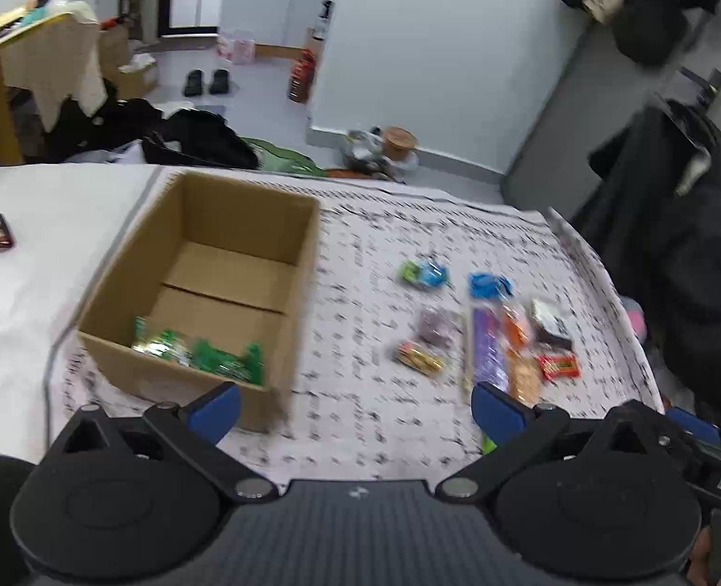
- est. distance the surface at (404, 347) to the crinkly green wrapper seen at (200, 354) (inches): 7.6
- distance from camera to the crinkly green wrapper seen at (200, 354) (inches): 10.8
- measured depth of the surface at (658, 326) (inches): 16.7
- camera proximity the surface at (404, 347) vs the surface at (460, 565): surface at (460, 565)
